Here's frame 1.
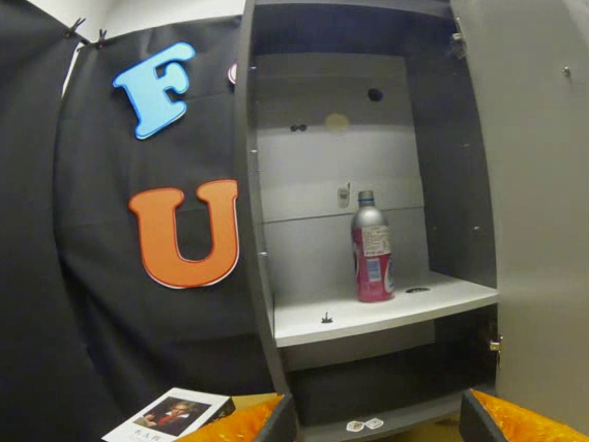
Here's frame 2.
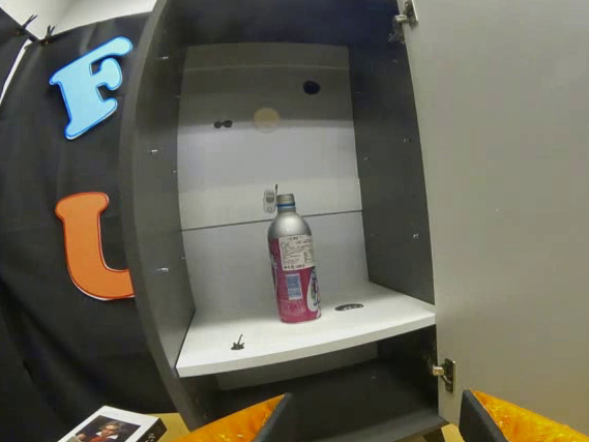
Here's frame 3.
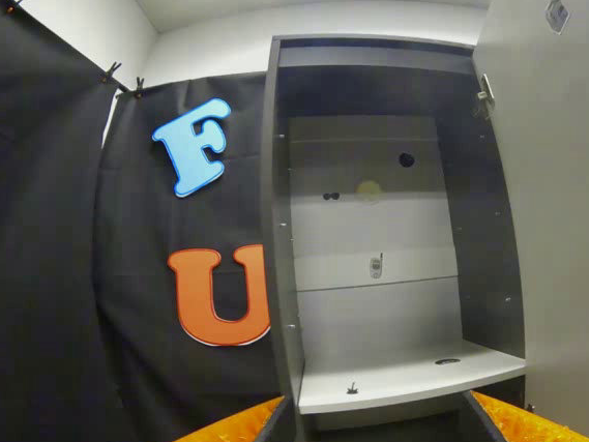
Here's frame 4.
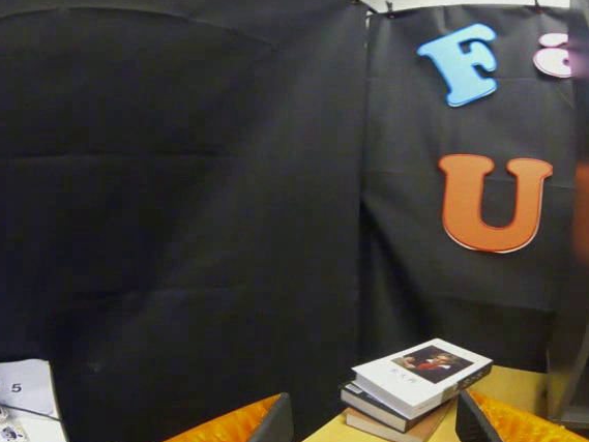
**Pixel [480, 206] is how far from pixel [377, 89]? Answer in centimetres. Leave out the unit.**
54.2

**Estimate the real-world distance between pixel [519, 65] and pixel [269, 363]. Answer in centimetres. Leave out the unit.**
121.4

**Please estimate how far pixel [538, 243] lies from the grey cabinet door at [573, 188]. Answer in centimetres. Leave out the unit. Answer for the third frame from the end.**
6.6

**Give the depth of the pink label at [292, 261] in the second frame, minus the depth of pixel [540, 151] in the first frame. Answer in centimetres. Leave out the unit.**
12.5

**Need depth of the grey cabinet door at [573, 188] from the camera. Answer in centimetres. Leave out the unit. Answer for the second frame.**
18.6

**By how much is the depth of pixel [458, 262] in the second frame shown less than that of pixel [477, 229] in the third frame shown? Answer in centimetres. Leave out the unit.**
20.1

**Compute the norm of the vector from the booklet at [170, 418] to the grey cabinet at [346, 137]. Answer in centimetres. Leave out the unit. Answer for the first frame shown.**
73.7

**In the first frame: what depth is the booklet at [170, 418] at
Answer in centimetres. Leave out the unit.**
50.0

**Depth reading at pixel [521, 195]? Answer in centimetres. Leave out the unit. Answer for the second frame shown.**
24.2

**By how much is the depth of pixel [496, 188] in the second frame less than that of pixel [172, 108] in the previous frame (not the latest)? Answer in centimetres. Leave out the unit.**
77.9

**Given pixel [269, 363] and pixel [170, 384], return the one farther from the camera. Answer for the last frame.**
pixel [269, 363]

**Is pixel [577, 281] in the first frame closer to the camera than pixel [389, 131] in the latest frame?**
yes

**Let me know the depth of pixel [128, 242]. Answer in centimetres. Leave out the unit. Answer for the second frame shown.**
29.6

